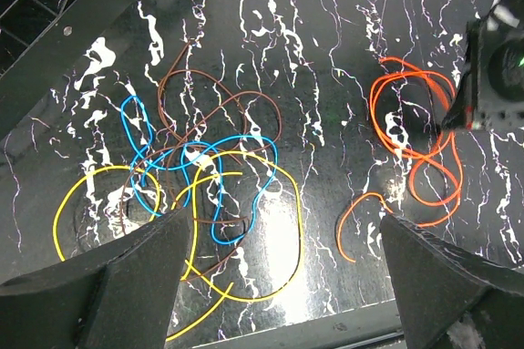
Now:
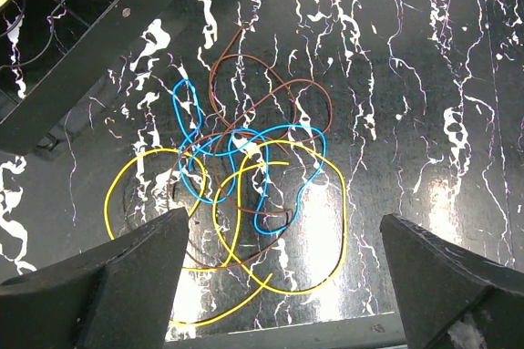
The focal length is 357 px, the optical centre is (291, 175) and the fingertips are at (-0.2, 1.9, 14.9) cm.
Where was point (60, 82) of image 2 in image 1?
[0, 103]
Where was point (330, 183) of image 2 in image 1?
[283, 190]
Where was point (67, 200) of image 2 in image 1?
[11, 226]
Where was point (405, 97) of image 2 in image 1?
[348, 104]
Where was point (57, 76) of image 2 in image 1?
out of view
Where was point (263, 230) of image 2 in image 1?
[221, 240]
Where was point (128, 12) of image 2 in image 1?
[70, 30]
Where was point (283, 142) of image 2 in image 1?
[236, 153]
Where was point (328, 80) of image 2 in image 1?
[275, 91]
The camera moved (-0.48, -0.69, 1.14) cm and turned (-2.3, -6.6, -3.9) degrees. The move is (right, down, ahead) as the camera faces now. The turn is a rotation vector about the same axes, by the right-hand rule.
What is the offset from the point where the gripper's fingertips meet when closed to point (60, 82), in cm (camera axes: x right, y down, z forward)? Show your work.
Match in image 1: (0, 103)
Lens distortion: small
Without the rotation = (0, 103) rotated by (2.3, 6.6, 3.9) degrees = (66, 77)
Shift in x = 66 - 60 = 6 px, too small to triangulate
Depth ≈ 27.1 cm
Right of the camera ≈ -17.8 cm
Down from the camera ≈ -7.2 cm
Offset = (right, down, depth) - fingertips = (-17.8, -7.2, 27.1) - (-0.2, 1.9, 14.9) = (-17.6, -9.1, 12.2) cm
Would the fingertips close on that exact spot? no
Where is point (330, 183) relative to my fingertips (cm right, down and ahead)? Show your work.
Match in image 1: (283, 190)
Lens distortion: small
Without the rotation = (283, 190) rotated by (2.3, 6.6, 3.9) degrees = (324, 177)
Shift in x = 324 - 330 = -6 px, too small to triangulate
Depth ≈ 35.2 cm
Right of the camera = (x - centre x) * depth / focal length = (330 - 291) * 35.2 / 357 = 3.8 cm
Down from the camera = (y - centre y) * depth / focal length = (183 - 175) * 35.2 / 357 = 0.8 cm
Offset = (right, down, depth) - fingertips = (3.8, 0.8, 35.2) - (-0.2, 1.9, 14.9) = (4.0, -1.1, 20.3) cm
Would the fingertips close on that exact spot? no
